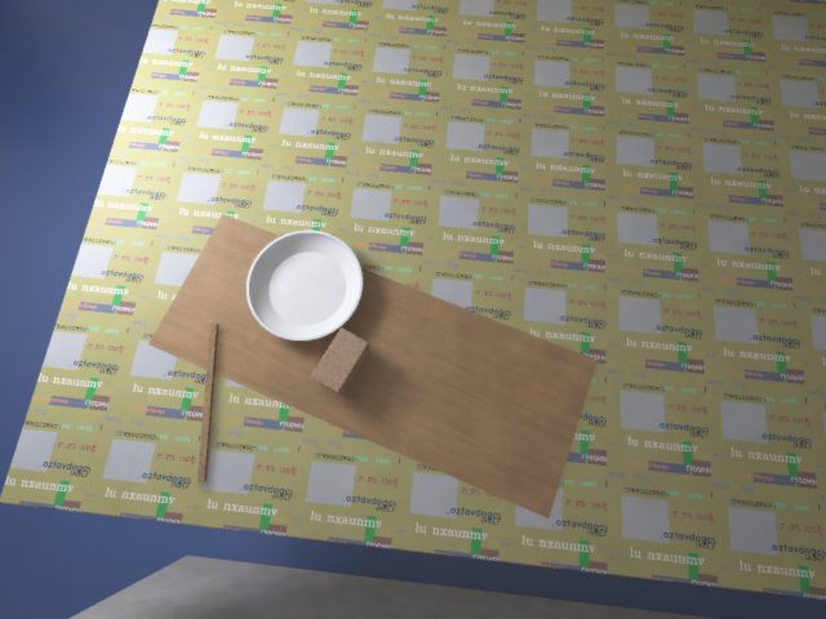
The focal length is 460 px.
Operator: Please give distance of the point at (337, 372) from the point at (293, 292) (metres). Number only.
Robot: 0.170
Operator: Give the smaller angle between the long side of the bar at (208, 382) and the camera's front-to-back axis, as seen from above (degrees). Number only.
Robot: 1
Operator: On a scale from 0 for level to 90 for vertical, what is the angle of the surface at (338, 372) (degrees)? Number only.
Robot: 1
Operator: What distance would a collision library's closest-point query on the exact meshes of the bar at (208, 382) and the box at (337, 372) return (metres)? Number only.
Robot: 0.165
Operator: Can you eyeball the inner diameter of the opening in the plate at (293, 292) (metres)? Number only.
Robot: 0.184
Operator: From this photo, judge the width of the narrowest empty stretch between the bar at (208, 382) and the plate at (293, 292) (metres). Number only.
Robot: 0.065
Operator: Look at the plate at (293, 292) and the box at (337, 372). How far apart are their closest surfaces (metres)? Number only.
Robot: 0.007
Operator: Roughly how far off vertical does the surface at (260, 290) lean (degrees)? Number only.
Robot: 54
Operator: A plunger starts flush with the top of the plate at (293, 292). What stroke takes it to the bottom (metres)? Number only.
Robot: 0.023
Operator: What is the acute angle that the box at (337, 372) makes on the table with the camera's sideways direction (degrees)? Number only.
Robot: 60
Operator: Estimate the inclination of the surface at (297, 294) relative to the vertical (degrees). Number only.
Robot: 90
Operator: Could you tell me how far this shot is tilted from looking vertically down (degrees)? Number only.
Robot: 15
